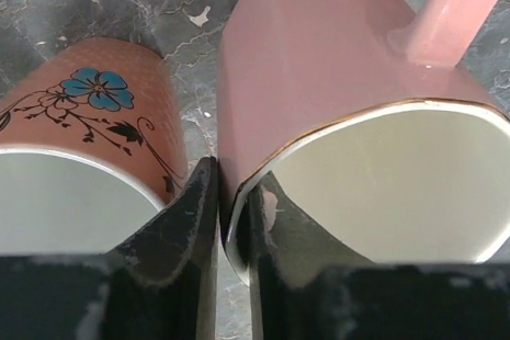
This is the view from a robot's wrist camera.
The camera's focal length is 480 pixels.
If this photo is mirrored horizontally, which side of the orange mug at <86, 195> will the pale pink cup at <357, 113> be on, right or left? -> left
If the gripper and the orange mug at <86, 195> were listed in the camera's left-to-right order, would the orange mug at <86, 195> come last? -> no
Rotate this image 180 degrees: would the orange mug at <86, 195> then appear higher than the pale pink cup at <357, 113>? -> yes
